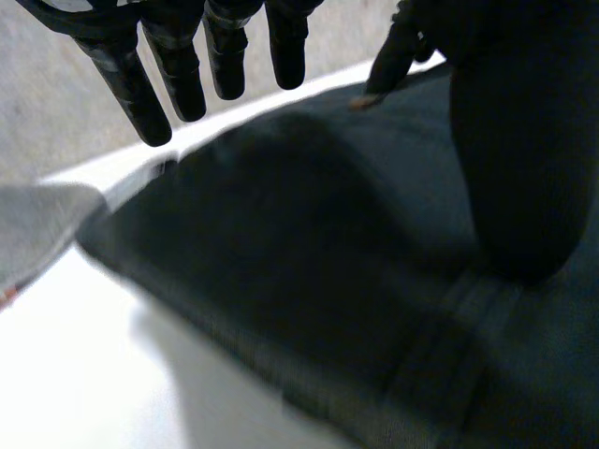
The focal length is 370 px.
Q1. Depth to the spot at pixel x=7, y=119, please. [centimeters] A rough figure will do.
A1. ~52 cm

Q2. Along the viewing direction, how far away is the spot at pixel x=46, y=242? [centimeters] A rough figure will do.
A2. ~28 cm

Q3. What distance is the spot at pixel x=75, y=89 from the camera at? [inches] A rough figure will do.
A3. ~21 in

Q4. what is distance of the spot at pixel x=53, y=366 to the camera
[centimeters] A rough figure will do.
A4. ~18 cm

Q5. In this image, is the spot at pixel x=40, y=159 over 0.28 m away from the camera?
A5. yes

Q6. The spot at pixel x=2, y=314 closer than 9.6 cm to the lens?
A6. no

